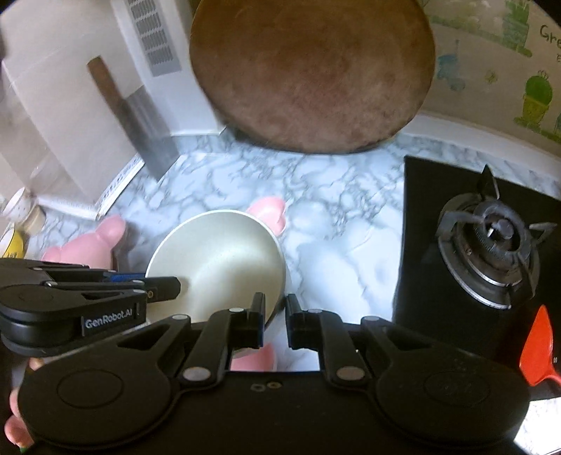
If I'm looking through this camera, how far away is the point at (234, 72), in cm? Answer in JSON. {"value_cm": 34.9}
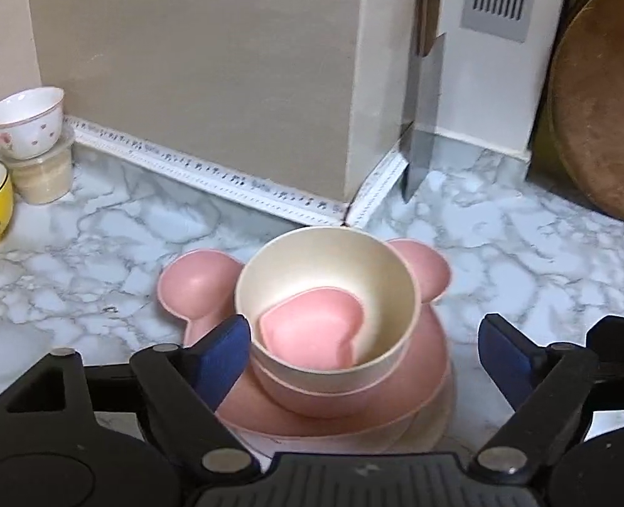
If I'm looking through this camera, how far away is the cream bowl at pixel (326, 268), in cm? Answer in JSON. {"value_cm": 32.8}
